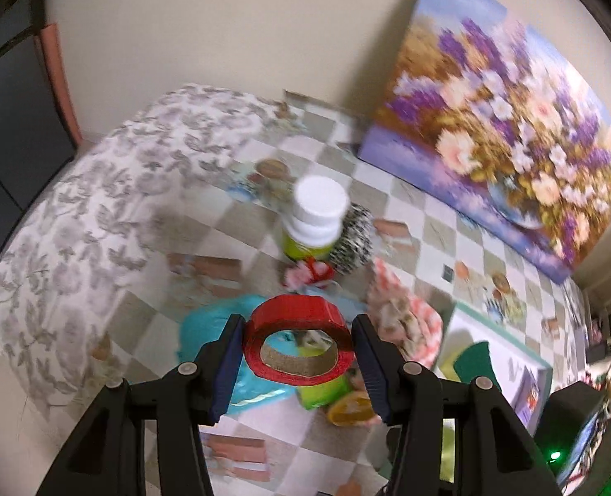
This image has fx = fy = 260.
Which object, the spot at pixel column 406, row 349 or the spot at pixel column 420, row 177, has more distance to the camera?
spot at pixel column 420, row 177
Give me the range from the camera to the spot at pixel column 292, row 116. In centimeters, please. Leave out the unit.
45.0
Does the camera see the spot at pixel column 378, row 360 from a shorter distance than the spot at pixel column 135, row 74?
Yes.
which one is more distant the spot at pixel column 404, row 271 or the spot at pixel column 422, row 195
spot at pixel column 422, row 195
